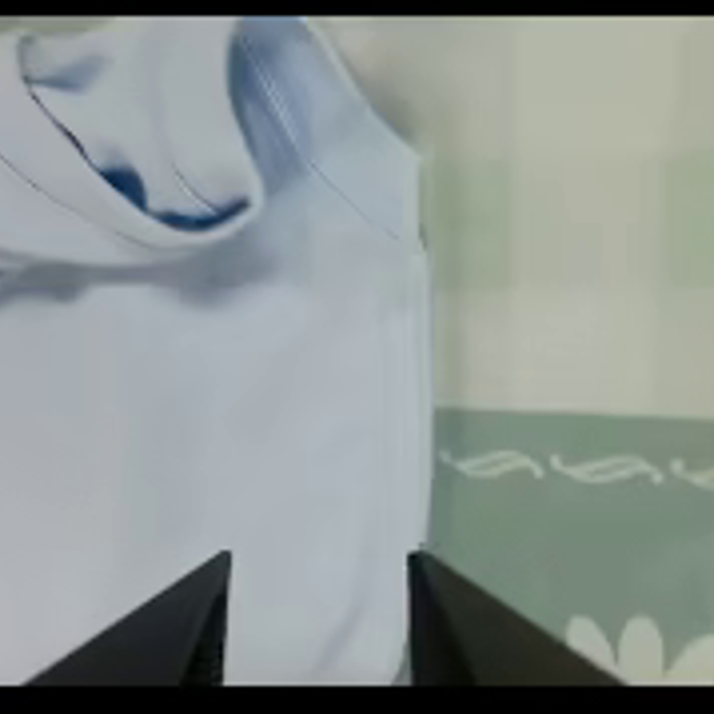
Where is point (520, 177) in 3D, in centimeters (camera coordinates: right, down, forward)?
(4.7, -5.2, 27.1)

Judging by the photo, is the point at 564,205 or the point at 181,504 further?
the point at 181,504

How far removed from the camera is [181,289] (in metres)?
0.317

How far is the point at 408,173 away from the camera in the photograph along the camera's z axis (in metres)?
0.281

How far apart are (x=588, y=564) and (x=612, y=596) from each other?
13mm

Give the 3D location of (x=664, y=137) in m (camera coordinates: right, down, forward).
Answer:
(0.083, -0.059, 0.257)

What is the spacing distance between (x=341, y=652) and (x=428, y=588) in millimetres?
184

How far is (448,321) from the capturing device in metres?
0.291

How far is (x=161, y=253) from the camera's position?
315 millimetres

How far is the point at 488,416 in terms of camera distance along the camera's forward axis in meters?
0.295

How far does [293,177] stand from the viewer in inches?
11.49

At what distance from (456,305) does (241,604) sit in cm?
15.0

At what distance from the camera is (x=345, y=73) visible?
276mm

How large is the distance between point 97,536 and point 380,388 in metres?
0.142

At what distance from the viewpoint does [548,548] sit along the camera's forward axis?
11.91 inches

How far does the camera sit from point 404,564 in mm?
322

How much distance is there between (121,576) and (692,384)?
230mm

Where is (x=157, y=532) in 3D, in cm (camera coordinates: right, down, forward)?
(-7.8, 6.9, 35.4)

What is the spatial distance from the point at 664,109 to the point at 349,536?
0.171 m

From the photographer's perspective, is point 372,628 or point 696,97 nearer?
point 696,97
